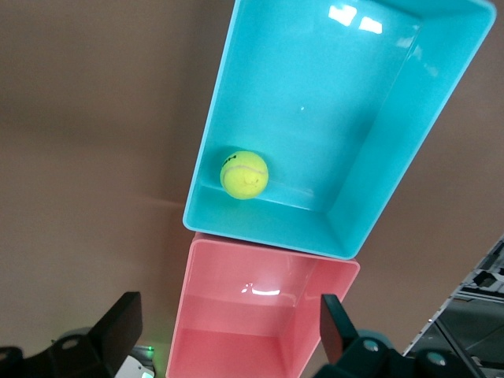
Q: how far left or right do the fingers have to go to be in line with the glossy cyan plastic bin at [370, 118]
Roughly is fine.
A: 18 centimetres right, roughly.
Q: How should the TCP move vertically in its camera image, up or down, to point straight at the glossy cyan plastic bin at [370, 118]?
A: I'd say up.
Q: How far in front of the end effector tip, along its axis, is the glossy cyan plastic bin at [370, 118]? Roughly is fine.
A: About 28 centimetres.
